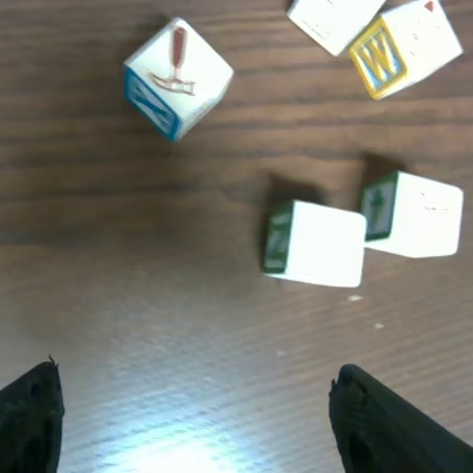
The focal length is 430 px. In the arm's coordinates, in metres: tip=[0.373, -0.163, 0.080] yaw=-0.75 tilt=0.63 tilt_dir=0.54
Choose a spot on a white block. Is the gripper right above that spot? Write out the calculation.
White block: pixel (411, 205)
Spot straight below the gripper: (152, 345)
Error right in the image ≈ 0.105 m
Error up in the image ≈ 0.059 m
Image right, in the arm's axes = (cos(yaw), sin(yaw)) = (cos(-0.75), sin(-0.75)) = (0.732, -0.682)
Image up, in the arm's axes = (-sin(yaw), cos(yaw)) = (0.682, 0.732)
Move = error right * image right + error up * image up = 0.105 * (0.732, -0.682) + 0.059 * (0.682, 0.732) = (0.117, -0.028) m
Goal = tip + move = (0.373, -0.163) + (0.117, -0.028) = (0.490, -0.191) m
Distance to move = sqrt(0.117^2 + (-0.028)^2) = 0.120 m
Lined up (within 0.02 m)? 0.120 >= 0.02, so no
